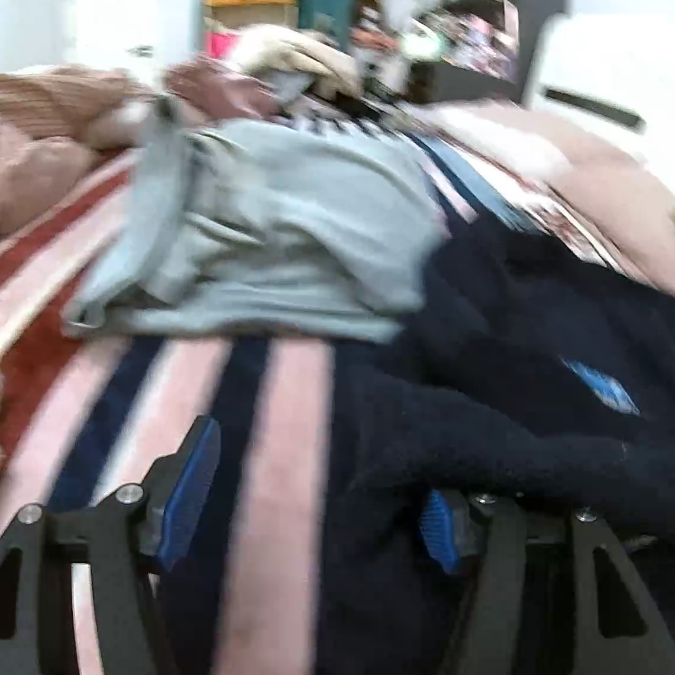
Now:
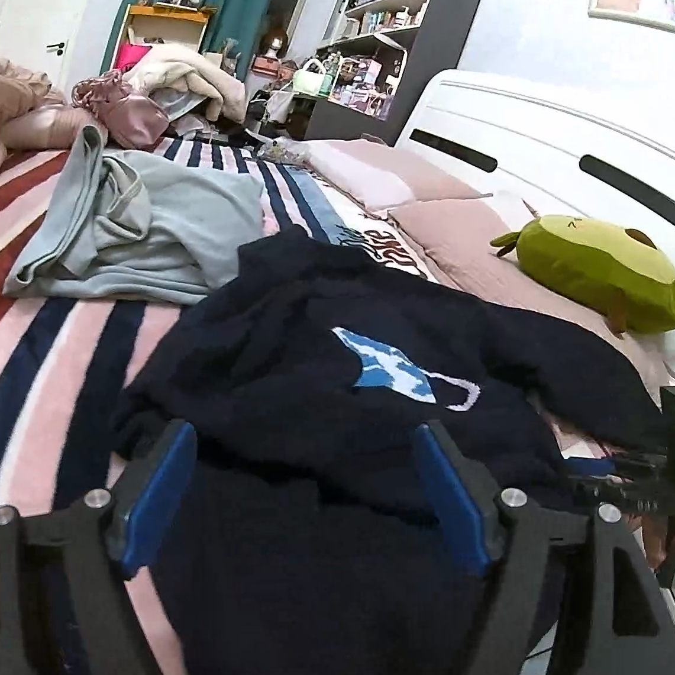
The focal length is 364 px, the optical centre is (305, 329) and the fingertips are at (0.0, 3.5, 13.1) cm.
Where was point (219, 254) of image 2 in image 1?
[381, 258]
